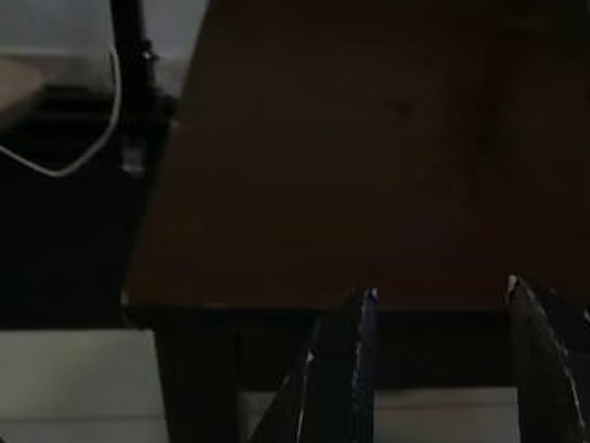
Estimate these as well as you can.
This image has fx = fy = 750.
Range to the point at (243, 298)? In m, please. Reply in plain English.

Along the camera's viewing axis, the point at (243, 298) is 0.344m out.

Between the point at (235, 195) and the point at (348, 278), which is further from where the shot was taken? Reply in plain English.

Of the point at (348, 278) and the point at (235, 195), the more distant from the viewpoint is the point at (235, 195).

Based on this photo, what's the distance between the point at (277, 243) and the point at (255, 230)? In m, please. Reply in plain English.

As the crow flies, the point at (277, 243) to the point at (255, 230) is 0.016m.

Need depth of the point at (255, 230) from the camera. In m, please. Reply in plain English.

The camera depth at the point at (255, 230) is 0.385m.

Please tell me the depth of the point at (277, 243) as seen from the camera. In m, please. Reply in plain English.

The picture puts the point at (277, 243) at a depth of 0.376m.

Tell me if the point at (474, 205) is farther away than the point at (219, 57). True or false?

false

